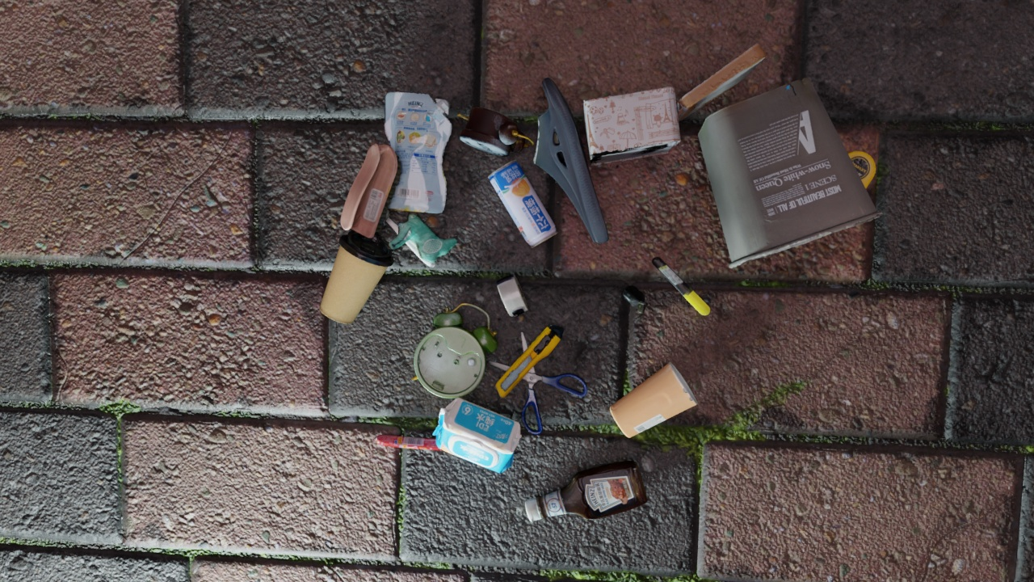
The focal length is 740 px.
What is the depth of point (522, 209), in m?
1.15
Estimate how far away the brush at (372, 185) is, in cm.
116.2
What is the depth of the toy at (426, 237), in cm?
120.4
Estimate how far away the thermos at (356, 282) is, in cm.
119.9
